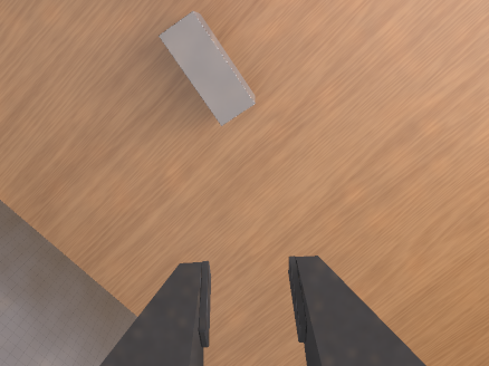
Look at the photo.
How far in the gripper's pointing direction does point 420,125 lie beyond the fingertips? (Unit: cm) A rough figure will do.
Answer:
Roughly 24 cm.
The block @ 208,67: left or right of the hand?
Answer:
Left.
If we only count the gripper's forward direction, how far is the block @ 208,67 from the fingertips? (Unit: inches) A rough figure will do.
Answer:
Roughly 9 in.
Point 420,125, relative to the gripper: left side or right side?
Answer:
Right.
